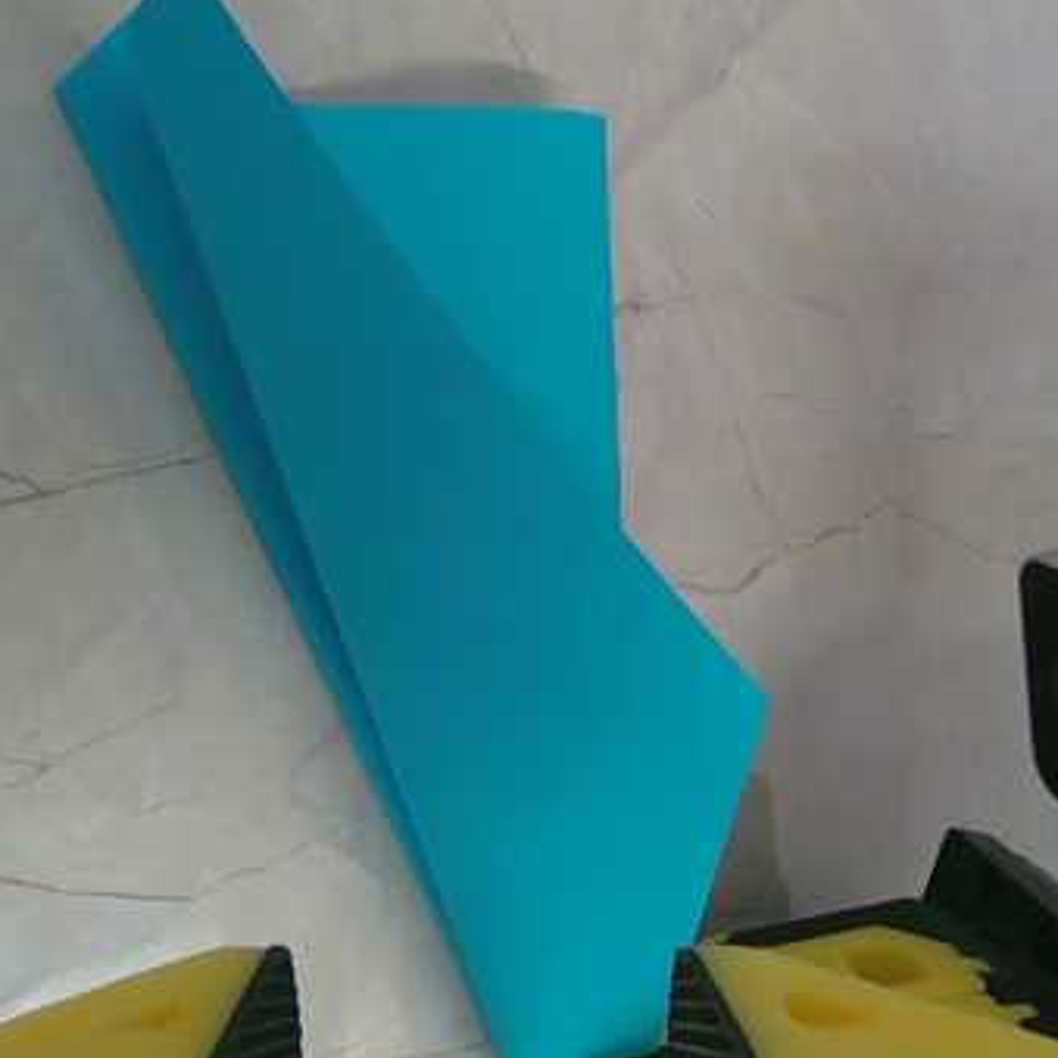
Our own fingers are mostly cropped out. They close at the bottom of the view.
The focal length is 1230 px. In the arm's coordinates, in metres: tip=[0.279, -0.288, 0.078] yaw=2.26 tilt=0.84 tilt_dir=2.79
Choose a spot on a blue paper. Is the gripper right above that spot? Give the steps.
Blue paper: at (298, 254)
Where the gripper would land: (107, 839)
Gap right in the picture ≈ 0.011 m
Gap up in the picture ≈ 0.062 m
Picture right, in the arm's axes = (cos(yaw), sin(yaw)) = (cos(2.26), sin(2.26)) = (-0.636, 0.772)
Picture up, in the arm's axes = (-sin(yaw), cos(yaw)) = (-0.772, -0.636)
Move = gap right * picture right + gap up * picture up = 0.011 * (-0.636, 0.772) + 0.062 * (-0.772, -0.636) = (-0.055, -0.031) m
New position = tip + move = (0.279, -0.288) + (-0.055, -0.031) = (0.224, -0.319) m
Length of the move = sqrt((-0.055)^2 + (-0.031)^2) = 0.063 m
Lined up (within 0.02 m)? 0.063 >= 0.02, so no
